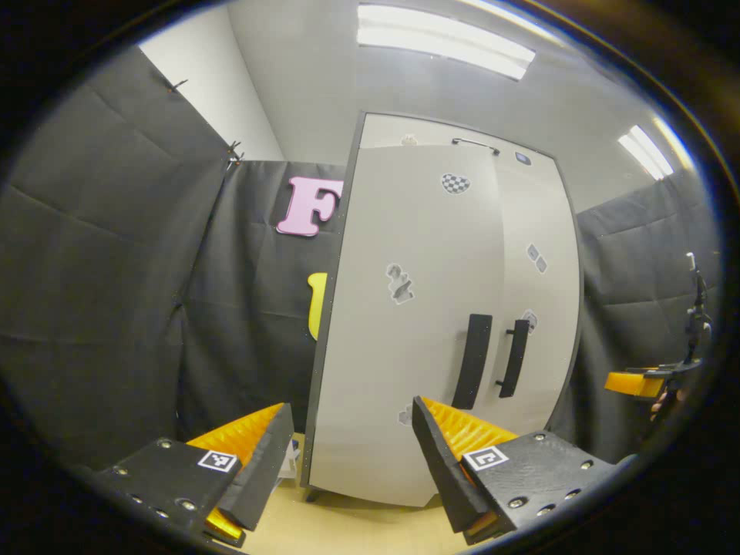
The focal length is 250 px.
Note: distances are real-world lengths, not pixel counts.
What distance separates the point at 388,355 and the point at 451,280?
167 mm

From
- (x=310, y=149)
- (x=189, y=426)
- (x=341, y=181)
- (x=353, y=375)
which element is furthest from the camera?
(x=310, y=149)

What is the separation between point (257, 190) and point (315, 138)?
1568mm

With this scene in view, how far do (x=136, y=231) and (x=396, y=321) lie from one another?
0.85 m

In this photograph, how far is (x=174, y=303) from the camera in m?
0.73

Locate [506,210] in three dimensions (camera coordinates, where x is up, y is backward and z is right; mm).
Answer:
(156, -435, 283)

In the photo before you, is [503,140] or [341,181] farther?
[341,181]

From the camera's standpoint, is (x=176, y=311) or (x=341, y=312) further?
(x=176, y=311)

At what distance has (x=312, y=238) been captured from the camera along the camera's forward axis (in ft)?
3.27

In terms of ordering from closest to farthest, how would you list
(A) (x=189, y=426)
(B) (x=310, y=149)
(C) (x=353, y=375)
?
1. (C) (x=353, y=375)
2. (A) (x=189, y=426)
3. (B) (x=310, y=149)

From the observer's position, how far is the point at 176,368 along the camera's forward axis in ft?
2.23

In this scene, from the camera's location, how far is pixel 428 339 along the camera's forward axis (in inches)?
14.42

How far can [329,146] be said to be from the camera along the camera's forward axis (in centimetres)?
222.6

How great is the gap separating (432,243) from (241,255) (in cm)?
81.3

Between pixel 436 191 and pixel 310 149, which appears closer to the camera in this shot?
pixel 436 191

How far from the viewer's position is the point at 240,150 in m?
1.08

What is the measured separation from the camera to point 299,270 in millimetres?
954

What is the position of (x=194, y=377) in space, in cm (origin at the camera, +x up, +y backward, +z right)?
(-45.1, -71.2, -67.8)

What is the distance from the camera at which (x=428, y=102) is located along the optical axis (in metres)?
1.50

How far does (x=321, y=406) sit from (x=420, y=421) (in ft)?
1.01

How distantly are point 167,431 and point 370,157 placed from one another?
1.24 meters

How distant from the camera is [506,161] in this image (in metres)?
0.46

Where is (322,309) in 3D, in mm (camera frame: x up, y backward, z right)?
(-59, -393, -77)
